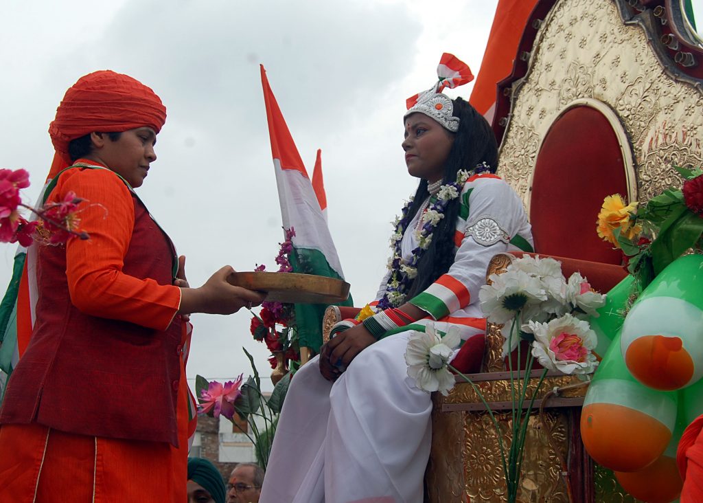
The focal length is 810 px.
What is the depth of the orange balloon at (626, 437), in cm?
195.2
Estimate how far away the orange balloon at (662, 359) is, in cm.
188.1
